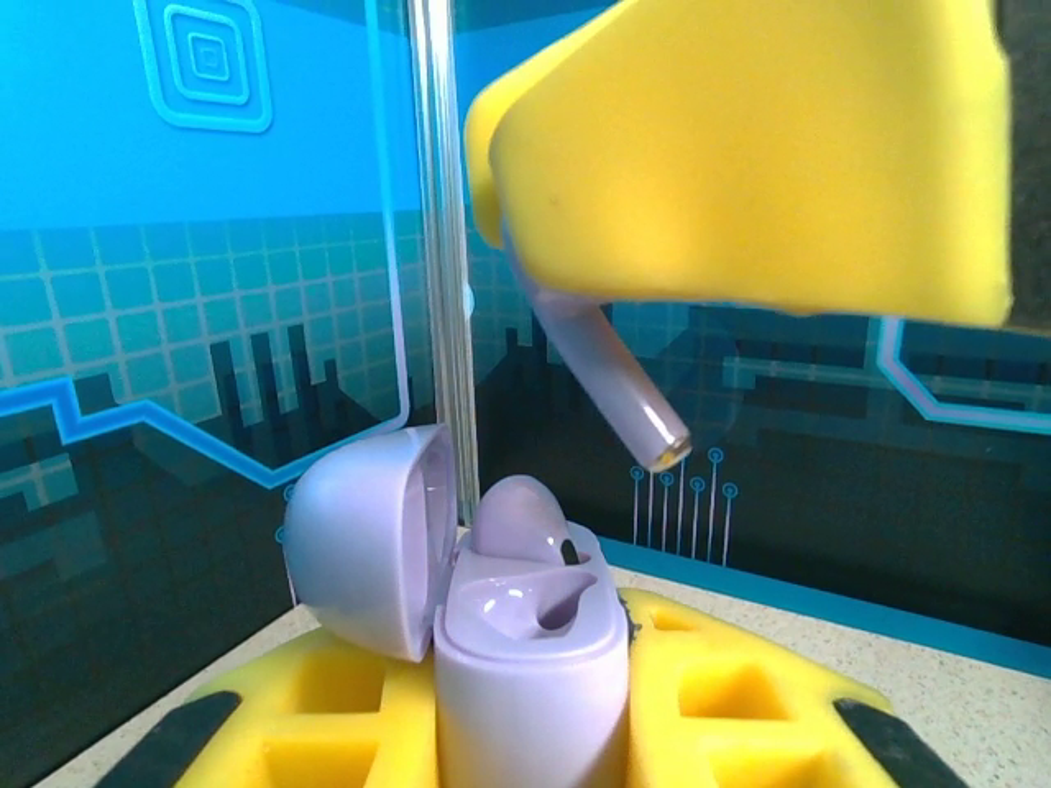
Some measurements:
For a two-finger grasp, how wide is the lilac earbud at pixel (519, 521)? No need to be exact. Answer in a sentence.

The lilac earbud at pixel (519, 521) is approximately 0.01 m in width.

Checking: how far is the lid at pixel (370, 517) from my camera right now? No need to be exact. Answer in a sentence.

Relative to the camera, the lid at pixel (370, 517) sits at a depth of 0.06 m.

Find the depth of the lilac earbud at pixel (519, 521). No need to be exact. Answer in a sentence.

The estimated depth of the lilac earbud at pixel (519, 521) from the camera is 0.08 m.

